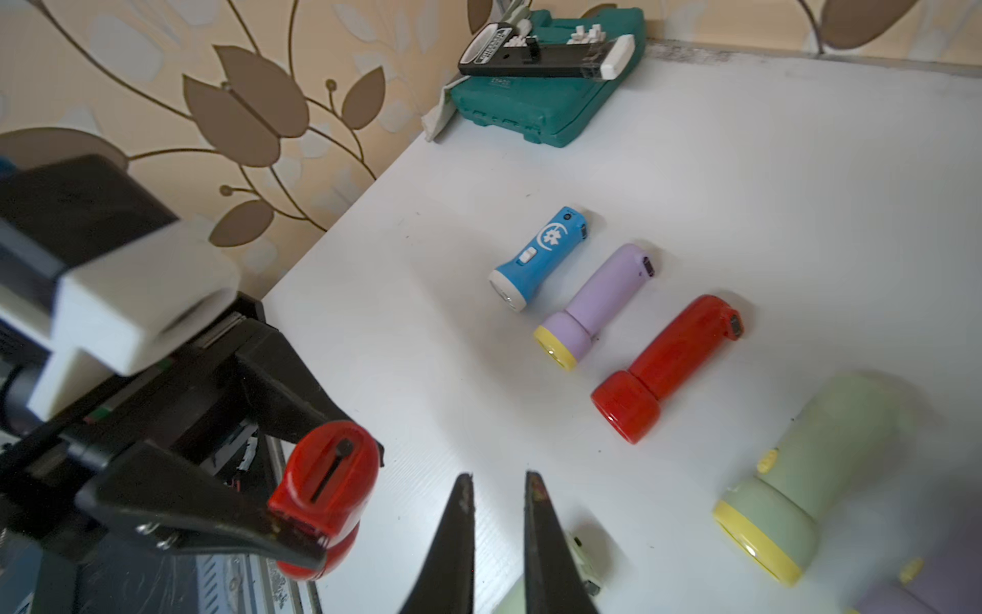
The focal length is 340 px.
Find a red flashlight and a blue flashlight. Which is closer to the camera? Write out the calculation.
Red flashlight: at (629, 397), depth ≈ 25.0 cm
Blue flashlight: at (519, 276), depth ≈ 34.2 cm
Depths: 25.0 < 34.2
Closer: red flashlight
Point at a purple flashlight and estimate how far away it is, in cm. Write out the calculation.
Pixel: (567, 331)
Edge pixels: (549, 354), (648, 255)
Span in pixels = √((648 - 549)² + (354 - 255)²) = 140 px
Physical span ≈ 12.1 cm
Distance = focal length × physical span / span in pixels = 340 × 12.1 / 140 = 29.4 cm
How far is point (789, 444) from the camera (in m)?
0.213
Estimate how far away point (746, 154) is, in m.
0.334
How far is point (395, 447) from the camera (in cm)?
35.8
